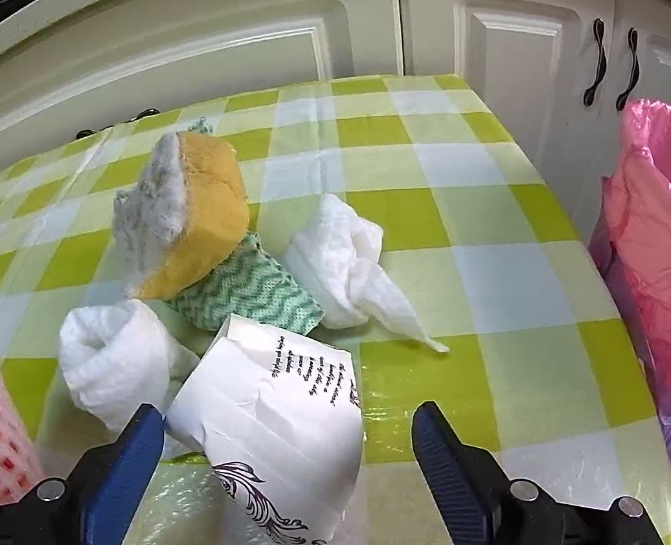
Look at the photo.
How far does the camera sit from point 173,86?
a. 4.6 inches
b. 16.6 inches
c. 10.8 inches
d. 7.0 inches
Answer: b.
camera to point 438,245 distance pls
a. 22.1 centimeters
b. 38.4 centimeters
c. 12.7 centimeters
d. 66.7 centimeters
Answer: a.
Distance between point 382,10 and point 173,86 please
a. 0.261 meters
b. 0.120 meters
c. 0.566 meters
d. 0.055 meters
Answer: a.
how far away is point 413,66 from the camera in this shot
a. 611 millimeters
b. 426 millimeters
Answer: b.
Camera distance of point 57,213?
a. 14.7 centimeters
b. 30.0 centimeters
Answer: b.
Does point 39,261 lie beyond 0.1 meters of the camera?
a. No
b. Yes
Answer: b.
